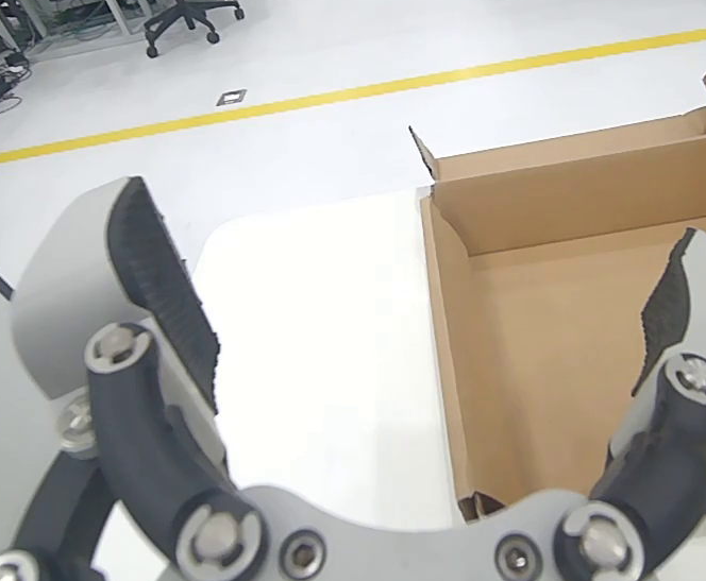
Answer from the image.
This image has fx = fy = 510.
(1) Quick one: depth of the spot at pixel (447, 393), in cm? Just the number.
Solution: 25.8
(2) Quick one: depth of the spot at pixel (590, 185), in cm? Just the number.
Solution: 36.2
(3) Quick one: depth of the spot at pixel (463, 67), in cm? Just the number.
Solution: 199.9
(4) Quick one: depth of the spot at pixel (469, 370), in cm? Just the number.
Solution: 27.9
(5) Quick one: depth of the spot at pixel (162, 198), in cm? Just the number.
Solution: 188.8
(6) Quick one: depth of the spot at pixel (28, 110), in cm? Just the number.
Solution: 275.9
